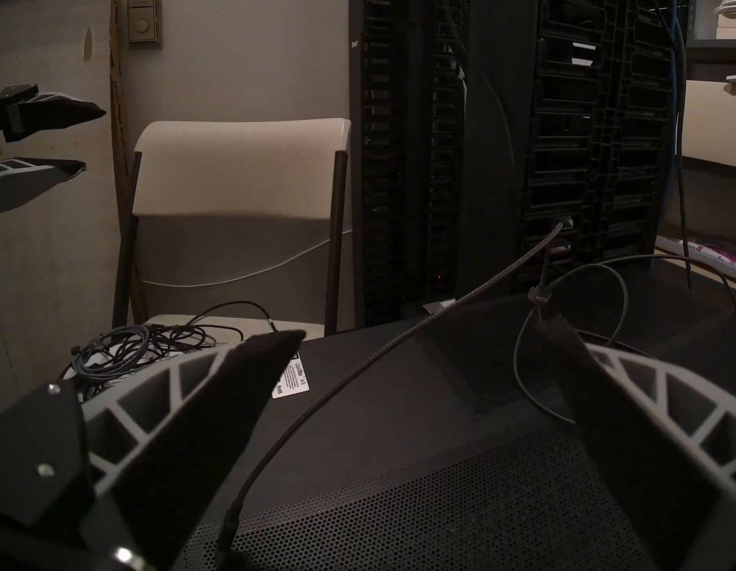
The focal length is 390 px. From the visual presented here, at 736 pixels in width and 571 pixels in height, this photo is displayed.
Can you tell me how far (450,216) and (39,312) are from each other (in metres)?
1.128

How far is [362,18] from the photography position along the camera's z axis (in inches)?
34.43

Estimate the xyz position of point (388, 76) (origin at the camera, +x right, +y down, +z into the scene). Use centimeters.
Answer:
(4.5, -55.5, 95.5)

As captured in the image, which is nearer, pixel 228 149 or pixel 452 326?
pixel 452 326

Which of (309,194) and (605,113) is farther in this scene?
(309,194)

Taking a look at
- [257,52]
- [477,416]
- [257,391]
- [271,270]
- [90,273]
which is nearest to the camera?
[257,391]

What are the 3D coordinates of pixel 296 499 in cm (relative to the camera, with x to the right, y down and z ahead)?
(-4.6, 13.4, 24.4)

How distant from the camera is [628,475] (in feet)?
0.219

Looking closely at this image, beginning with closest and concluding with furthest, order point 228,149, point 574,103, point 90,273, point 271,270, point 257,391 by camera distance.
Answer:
1. point 257,391
2. point 574,103
3. point 228,149
4. point 90,273
5. point 271,270

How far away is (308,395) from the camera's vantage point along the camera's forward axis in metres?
0.329

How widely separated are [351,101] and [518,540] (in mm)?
1064

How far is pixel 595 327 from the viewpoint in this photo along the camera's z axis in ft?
1.309

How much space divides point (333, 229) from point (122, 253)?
473 millimetres

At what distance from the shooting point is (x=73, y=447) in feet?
0.179

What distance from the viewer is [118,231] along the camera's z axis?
2.881 feet

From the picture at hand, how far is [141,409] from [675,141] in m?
0.717

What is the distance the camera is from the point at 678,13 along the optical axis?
39.2 centimetres

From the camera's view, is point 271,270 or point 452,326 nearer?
point 452,326

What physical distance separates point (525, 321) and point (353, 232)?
0.794m

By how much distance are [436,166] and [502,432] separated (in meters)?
0.943

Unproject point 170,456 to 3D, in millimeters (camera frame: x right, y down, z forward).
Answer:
(-37, 33, 73)

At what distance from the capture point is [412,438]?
28.4cm

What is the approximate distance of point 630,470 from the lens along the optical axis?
66mm
